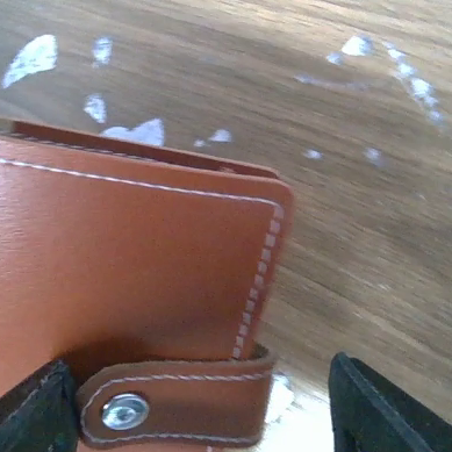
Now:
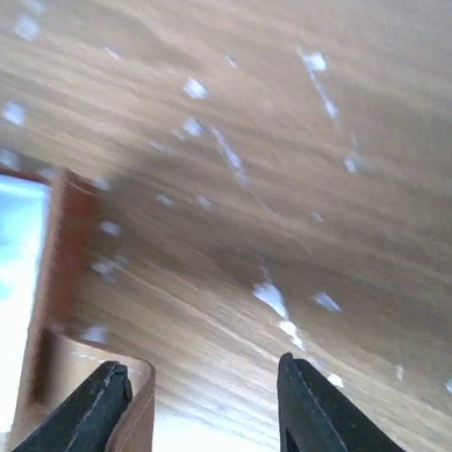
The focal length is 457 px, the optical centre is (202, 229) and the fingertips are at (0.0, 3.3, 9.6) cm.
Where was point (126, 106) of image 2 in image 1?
[252, 24]
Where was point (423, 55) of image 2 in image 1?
out of view
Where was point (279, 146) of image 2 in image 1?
out of view
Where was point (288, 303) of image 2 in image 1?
out of view
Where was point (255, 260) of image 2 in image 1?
out of view
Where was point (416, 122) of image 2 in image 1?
out of view
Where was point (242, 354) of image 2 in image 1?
[431, 374]
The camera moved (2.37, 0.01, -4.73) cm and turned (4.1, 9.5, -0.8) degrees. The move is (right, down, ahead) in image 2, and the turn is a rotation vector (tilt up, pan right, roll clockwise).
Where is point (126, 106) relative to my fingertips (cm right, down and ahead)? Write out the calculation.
Same point in image 1: (252, 24)
Lens distortion: small
With the camera's turn undone = (252, 24) rotated by (-4.1, -9.5, 0.8) degrees = (178, 63)
Shift in x = 178 - 126 = 52 px
Pixels from centre = 178 - 202 = -24 px
Depth = (focal length × move right - pixels from centre × move ahead) / shift = (457 × 2.37 - (-24) × (-4.73)) / 52 = (1083.09 - 113.52) / 52 = 969.57 / 52 = 18.6 cm
Right of the camera = (x - centre x) × depth / focal length = (126 - 202) × 18.6 / 457 = -3.1 cm
Down from the camera = (y - centre y) × depth / focal length = (106 - 229) × 18.6 / 457 = -5.0 cm
From the fingertips = (right, down, depth) - fingertips = (-3.1, -5.0, 18.6) - (0.0, 3.3, 9.6) = (-3.1, -8.3, 9.0) cm
Would the fingertips close on that exact spot? no
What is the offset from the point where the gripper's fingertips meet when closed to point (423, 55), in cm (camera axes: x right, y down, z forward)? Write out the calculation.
Same point in image 1: out of view, so can't triangulate
Depth by eye ≈ 15.5 cm
Right of the camera = (x - centre x) × depth / focal length = (423 - 202) × 15.5 / 457 = 7.5 cm
Down from the camera = (y - centre y) × depth / focal length = (55 - 229) × 15.5 / 457 = -5.9 cm
From the fingertips = (right, down, depth) - fingertips = (7.5, -5.9, 15.5) - (0.0, 3.3, 9.6) = (7.5, -9.2, 5.9) cm
Would the fingertips close on that exact spot? no
